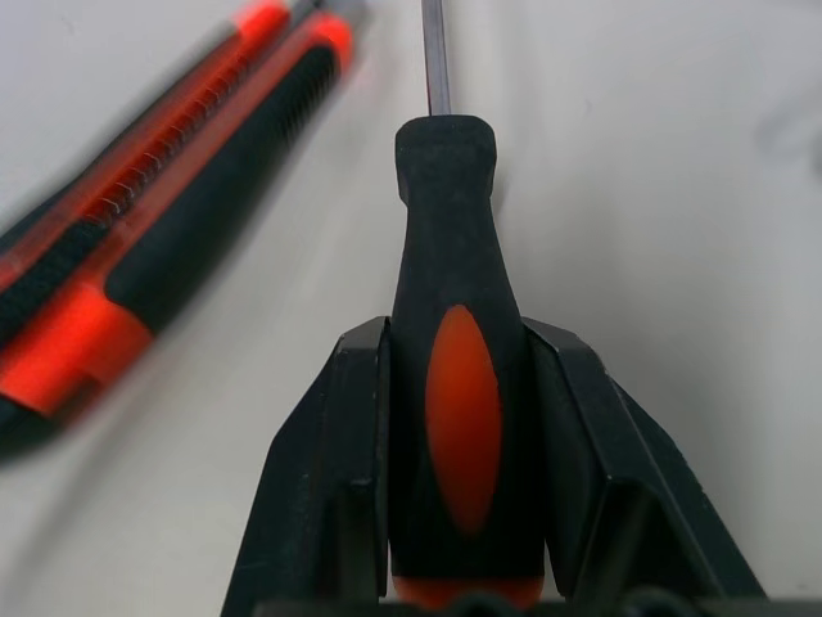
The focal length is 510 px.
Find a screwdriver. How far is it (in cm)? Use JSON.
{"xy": [104, 262], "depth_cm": 10.2}
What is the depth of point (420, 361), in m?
0.076
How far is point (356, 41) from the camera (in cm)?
15.6
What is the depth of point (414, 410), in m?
0.073
